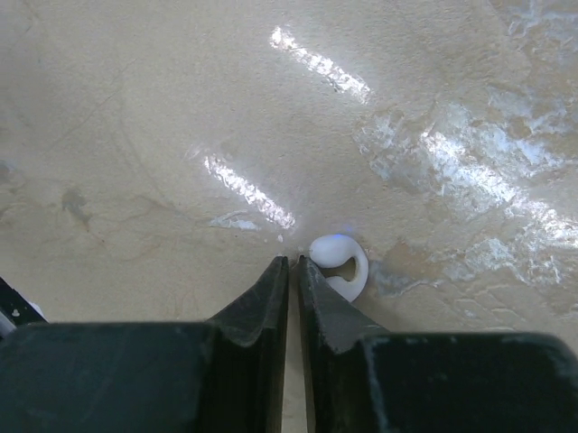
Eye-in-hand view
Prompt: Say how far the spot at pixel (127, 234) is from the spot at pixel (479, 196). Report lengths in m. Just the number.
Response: 0.161

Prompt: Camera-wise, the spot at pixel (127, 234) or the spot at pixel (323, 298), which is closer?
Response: spot at pixel (323, 298)

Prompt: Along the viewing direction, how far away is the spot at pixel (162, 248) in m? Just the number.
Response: 0.173

